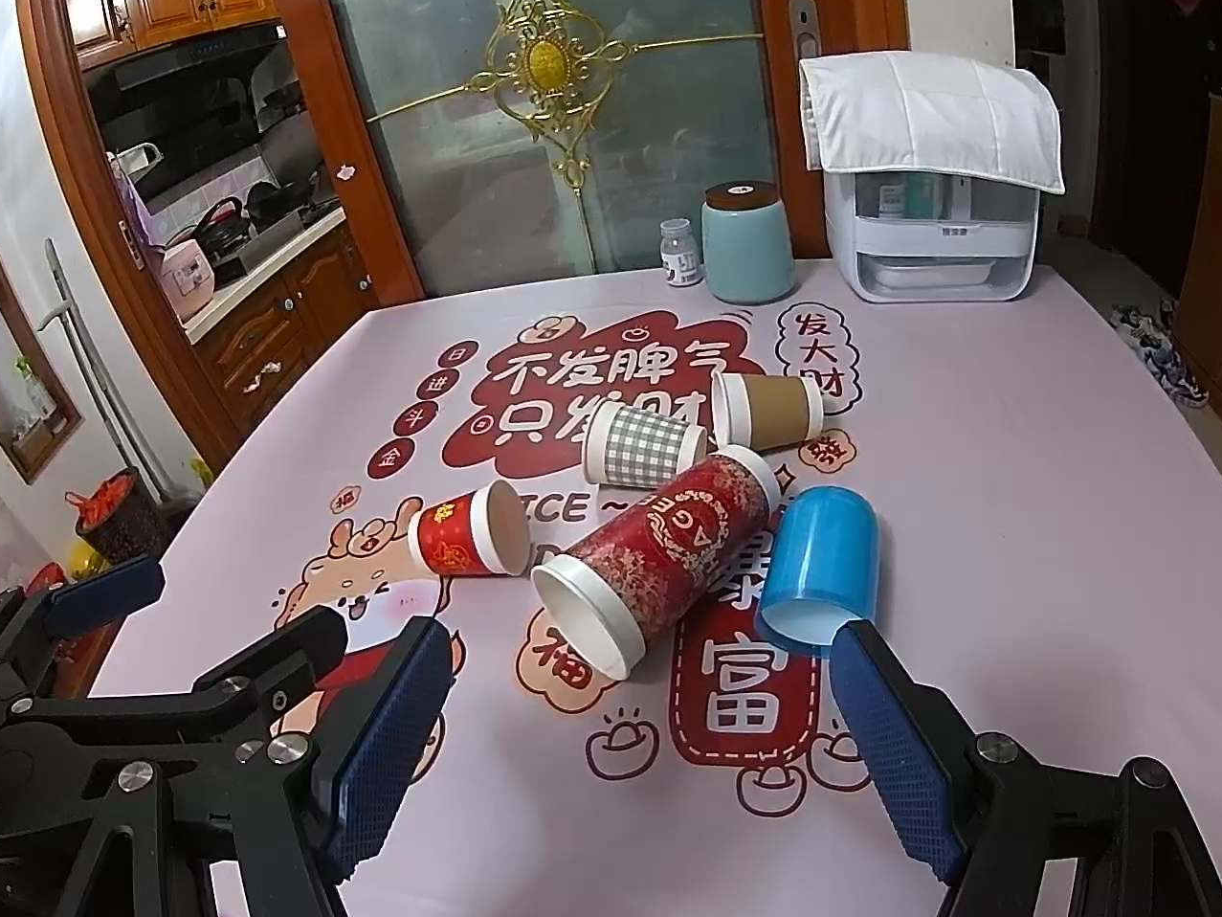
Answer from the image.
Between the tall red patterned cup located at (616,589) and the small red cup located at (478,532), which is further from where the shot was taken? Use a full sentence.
Comparing the tall red patterned cup located at (616,589) and the small red cup located at (478,532), the more distant object is the small red cup.
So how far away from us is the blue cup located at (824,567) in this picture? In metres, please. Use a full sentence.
In this image, the depth of the blue cup located at (824,567) is roughly 0.33 metres.
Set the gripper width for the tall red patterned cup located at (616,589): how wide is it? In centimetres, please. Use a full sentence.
To grasp the tall red patterned cup located at (616,589), the gripper must open about 7 centimetres.
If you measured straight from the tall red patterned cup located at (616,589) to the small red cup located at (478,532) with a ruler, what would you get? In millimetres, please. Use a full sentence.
The actual distance between the tall red patterned cup located at (616,589) and the small red cup located at (478,532) is close to 131 millimetres.
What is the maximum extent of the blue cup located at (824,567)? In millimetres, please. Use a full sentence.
The estimated length of the blue cup located at (824,567) is 112 millimetres.
